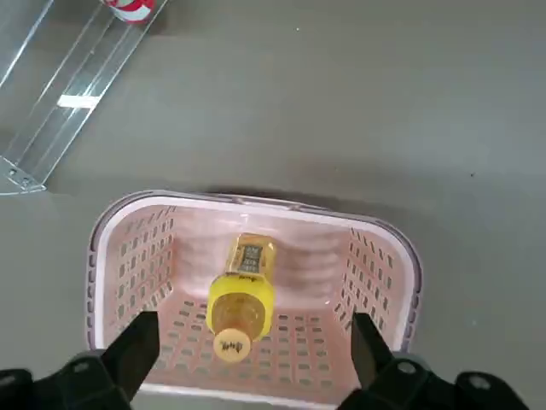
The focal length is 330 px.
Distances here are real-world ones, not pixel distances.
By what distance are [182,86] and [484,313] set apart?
0.539 metres

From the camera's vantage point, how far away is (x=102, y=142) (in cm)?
44.1

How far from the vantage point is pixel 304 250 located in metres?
0.462

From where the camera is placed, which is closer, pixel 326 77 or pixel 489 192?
pixel 326 77

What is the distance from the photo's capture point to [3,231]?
462 mm

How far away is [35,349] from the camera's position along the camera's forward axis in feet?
1.626

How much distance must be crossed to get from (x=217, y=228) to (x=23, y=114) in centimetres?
29.4

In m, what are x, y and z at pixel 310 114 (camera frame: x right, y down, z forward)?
(0.048, -0.126, 0.436)

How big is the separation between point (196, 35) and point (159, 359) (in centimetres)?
38.6

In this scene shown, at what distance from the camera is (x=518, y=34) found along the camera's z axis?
0.419 meters

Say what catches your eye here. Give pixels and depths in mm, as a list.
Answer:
- yellow drink (241, 291): 291 mm
- pink basket (112, 257): 299 mm

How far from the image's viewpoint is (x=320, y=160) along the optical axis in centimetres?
44.7

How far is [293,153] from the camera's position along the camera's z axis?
44.6cm

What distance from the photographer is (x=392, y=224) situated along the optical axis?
1.522ft

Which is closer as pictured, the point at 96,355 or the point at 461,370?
the point at 96,355

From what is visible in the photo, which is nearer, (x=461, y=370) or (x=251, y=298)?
(x=251, y=298)

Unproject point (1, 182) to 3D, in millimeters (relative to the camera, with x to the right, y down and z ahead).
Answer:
(-372, -37, 447)

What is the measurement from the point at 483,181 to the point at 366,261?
0.713ft
